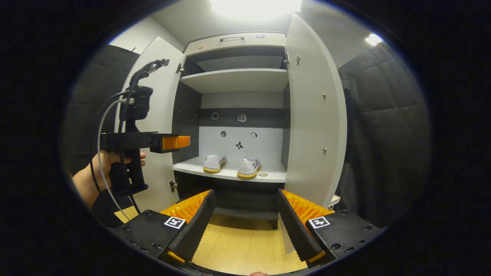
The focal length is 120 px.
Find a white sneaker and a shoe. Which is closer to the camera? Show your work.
White sneaker: pixel (213, 160), depth ≈ 44.7 cm
Shoe: pixel (249, 165), depth ≈ 40.5 cm
Compare the depths: 40.5 < 44.7
Answer: shoe
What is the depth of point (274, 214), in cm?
40.6
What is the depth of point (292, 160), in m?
0.35
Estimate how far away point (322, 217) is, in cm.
6.4
